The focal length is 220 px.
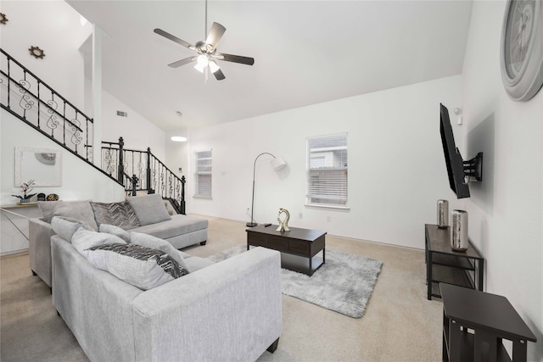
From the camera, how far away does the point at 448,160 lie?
2.25 m

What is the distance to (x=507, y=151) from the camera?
140cm

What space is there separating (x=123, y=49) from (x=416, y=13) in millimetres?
5384

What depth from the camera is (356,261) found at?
322cm

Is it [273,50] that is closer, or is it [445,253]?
[445,253]

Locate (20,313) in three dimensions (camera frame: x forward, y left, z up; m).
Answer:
(2.05, 2.29, -1.21)

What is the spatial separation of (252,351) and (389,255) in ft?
9.55

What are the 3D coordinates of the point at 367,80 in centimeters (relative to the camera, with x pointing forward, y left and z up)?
(391, -168, 176)

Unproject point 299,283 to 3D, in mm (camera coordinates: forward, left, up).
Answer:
(2598, -318, -1185)

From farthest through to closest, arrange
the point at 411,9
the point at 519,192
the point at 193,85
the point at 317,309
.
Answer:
1. the point at 193,85
2. the point at 411,9
3. the point at 317,309
4. the point at 519,192

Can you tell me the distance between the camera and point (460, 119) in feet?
11.4

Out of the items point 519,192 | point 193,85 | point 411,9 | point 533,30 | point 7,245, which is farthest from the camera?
point 193,85

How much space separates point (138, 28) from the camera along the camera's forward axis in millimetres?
4168

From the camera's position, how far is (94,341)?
4.34 feet

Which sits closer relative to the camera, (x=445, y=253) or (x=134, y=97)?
(x=445, y=253)

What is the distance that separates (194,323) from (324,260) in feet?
8.09

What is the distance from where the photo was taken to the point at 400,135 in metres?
3.89

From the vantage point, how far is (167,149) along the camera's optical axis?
7902 mm

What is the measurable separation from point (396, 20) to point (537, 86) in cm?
255

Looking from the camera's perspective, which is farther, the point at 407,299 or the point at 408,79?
the point at 408,79

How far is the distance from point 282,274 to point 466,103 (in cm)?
337

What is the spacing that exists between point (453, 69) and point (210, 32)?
3.55m

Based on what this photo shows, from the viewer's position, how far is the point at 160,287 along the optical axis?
1068 millimetres
